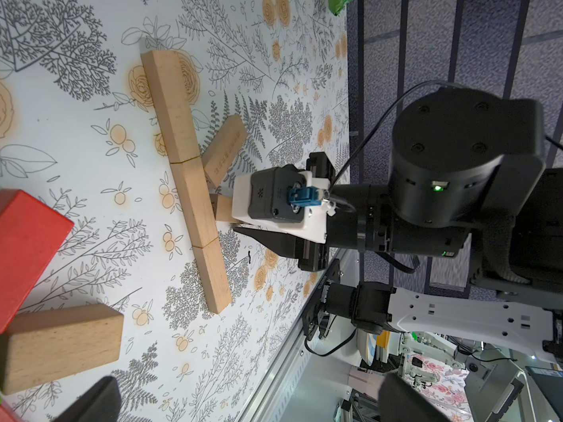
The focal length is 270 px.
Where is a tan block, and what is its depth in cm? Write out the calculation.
Position in the image: (52, 344)
Edges: (46, 311), (66, 376)
Span in the image = √((66 - 46)² + (376 - 311)²) = 68 px
True span ≈ 3.7 cm
Distance = focal length · true span / span in the image = 270 · 3.7 / 68 = 14.7 cm
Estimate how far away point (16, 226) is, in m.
0.13
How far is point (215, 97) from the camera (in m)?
0.26
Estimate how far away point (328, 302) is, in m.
0.56
